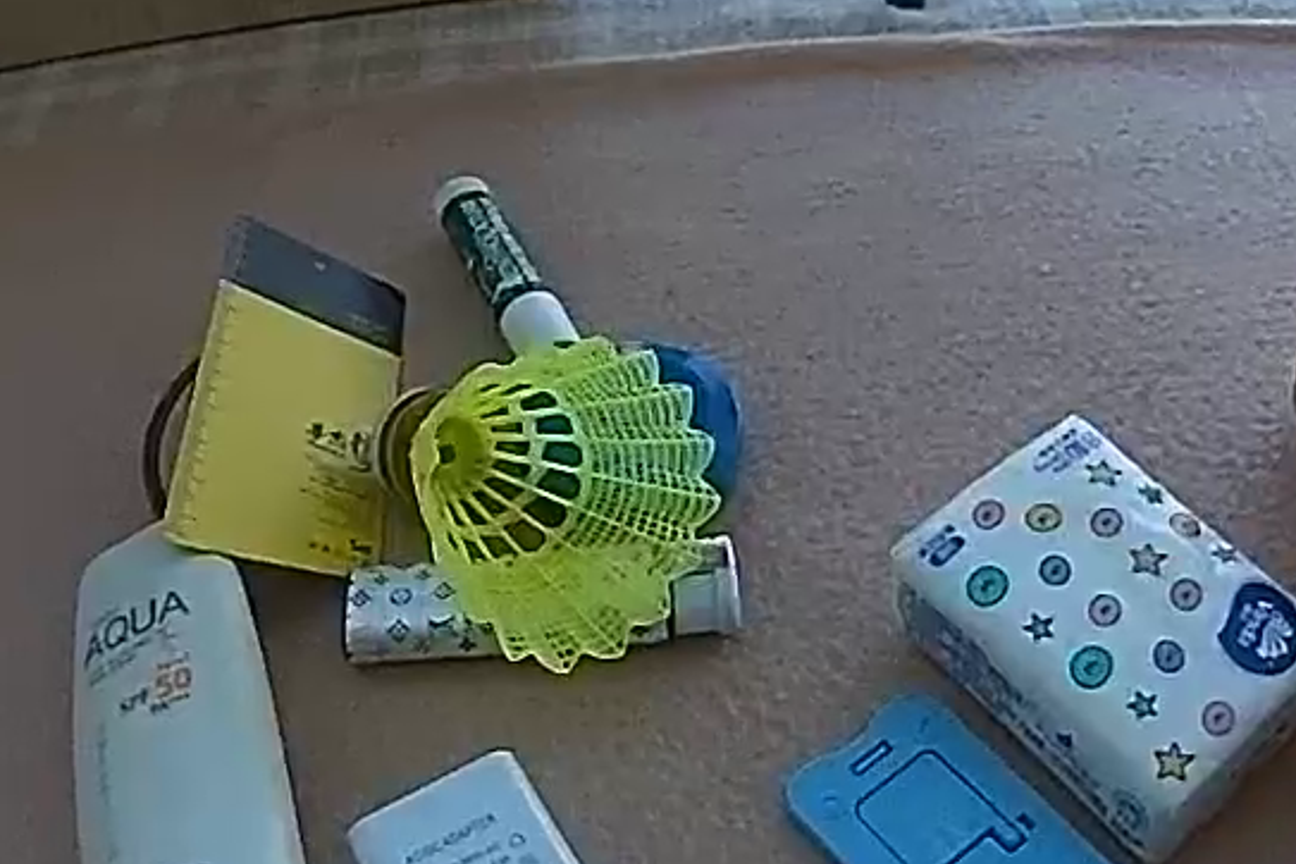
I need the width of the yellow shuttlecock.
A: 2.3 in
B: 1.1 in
A: 2.3 in
